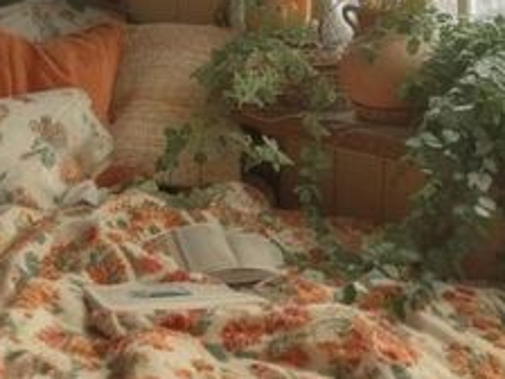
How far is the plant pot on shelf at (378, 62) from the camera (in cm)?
301.4
